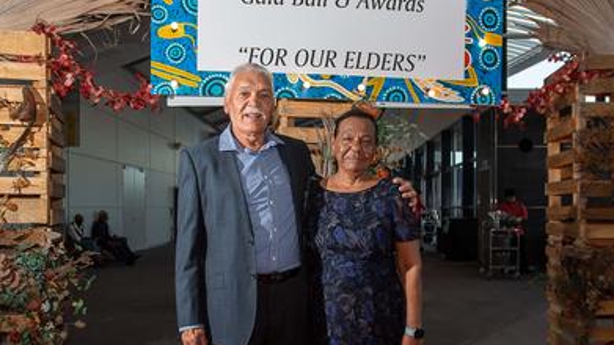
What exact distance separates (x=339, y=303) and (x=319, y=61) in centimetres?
174

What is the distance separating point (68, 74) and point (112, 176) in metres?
10.6

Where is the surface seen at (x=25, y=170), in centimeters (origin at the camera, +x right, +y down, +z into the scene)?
(-147, -1, 339)

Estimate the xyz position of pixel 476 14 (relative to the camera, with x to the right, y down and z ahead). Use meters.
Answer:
(0.96, -0.89, 3.64)

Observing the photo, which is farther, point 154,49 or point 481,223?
point 481,223

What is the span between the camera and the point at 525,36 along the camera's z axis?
14.9ft

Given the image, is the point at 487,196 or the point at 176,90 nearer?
the point at 176,90

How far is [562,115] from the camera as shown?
451 cm

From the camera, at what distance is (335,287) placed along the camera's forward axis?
2065 mm

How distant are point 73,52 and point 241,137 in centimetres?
193

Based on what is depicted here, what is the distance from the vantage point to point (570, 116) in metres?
4.21

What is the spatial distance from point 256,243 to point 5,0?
2.28 metres

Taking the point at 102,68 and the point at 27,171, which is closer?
the point at 27,171

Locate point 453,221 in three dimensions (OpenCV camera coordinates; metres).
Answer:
(3.12, 1.05, 13.83)

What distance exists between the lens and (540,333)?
232 inches

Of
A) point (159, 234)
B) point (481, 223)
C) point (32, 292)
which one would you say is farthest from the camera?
point (159, 234)

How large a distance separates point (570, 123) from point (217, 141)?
2.82m

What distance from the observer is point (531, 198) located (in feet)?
39.4

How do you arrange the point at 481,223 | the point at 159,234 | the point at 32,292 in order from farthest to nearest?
the point at 159,234 → the point at 481,223 → the point at 32,292

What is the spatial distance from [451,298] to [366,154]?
20.8 ft

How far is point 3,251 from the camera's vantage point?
3359 mm

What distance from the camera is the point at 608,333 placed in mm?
3938

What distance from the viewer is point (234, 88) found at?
6.73ft
